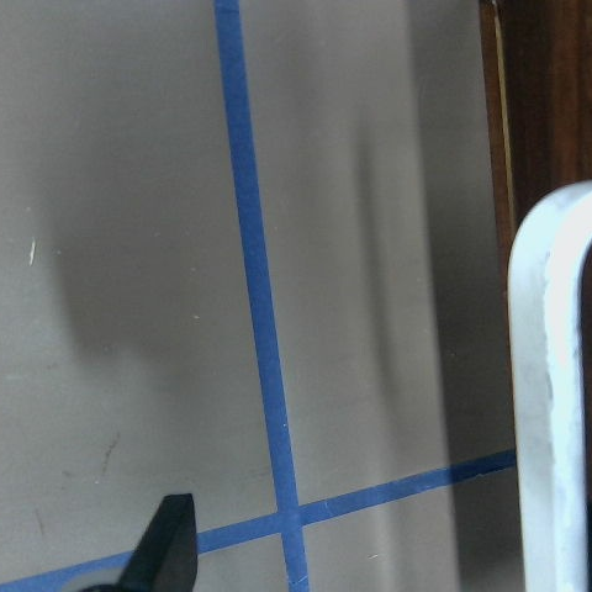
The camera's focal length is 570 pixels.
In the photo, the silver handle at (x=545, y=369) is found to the right of the gripper.
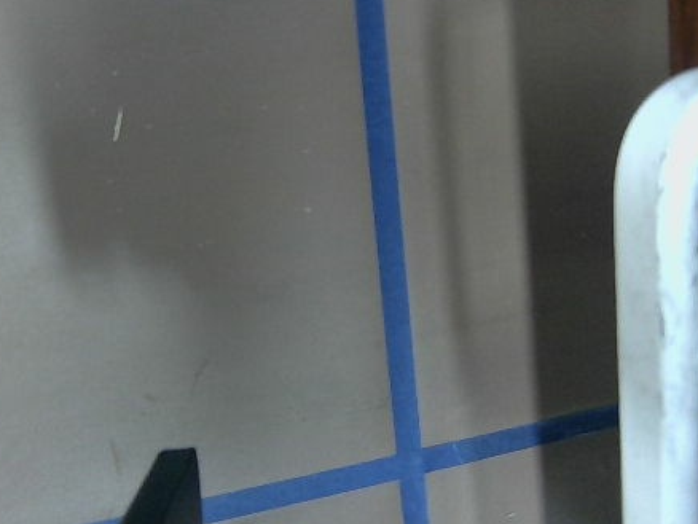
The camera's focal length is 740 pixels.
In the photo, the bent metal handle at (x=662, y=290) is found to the right of the gripper.
